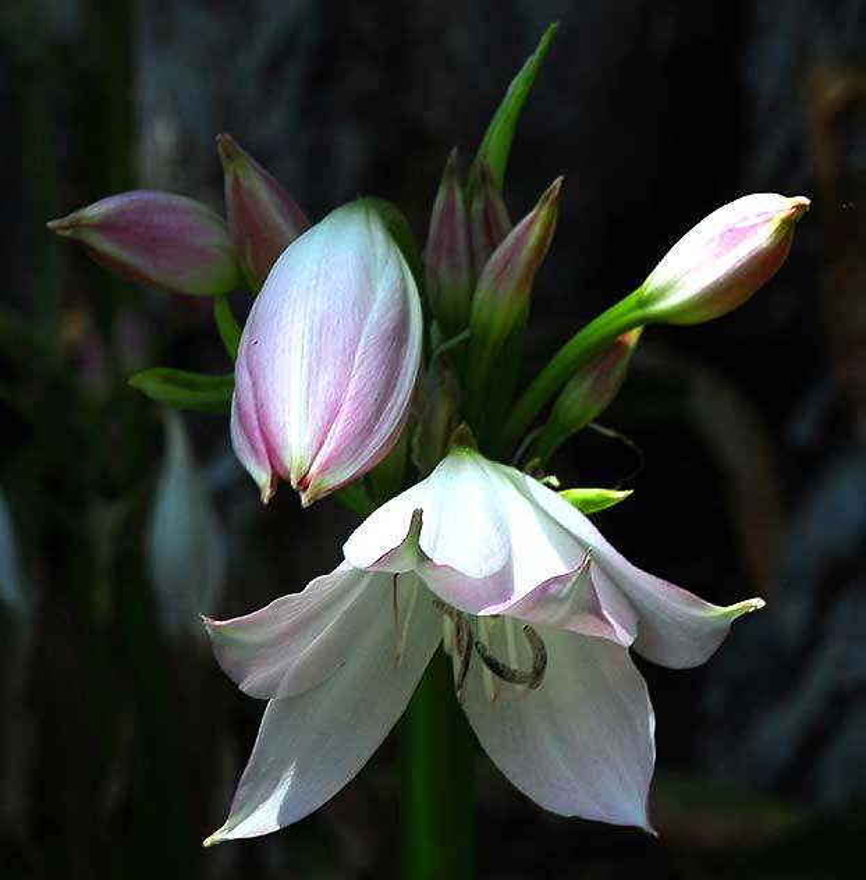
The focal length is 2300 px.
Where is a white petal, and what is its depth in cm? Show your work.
Position in the image: (336, 717)
Opposite edges: (216, 843), (430, 598)
Span in pixels = sqrt((430 - 216)^2 + (843 - 598)^2) = 325 px
True span ≈ 7.2 cm
Depth = focal length * true span / span in pixels = 2300 * 7.2 / 325 = 51.0 cm
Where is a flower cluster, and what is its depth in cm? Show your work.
Position in the image: (435, 472)
Opposite edges: (229, 138), (546, 806)
Span in pixels = sqrt((546 - 229)^2 + (806 - 138)^2) = 739 px
True span ≈ 16.2 cm
Depth = focal length * true span / span in pixels = 2300 * 16.2 / 739 = 50.4 cm
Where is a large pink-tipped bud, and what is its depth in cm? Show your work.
Position in the image: (329, 357)
Opposite edges: (304, 504), (368, 206)
Span in pixels = sqrt((368 - 304)^2 + (504 - 206)^2) = 305 px
True span ≈ 6.4 cm
Depth = focal length * true span / span in pixels = 2300 * 6.4 / 305 = 48.3 cm
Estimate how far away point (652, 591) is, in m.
0.472
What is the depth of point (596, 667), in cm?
50.8
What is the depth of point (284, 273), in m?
0.499
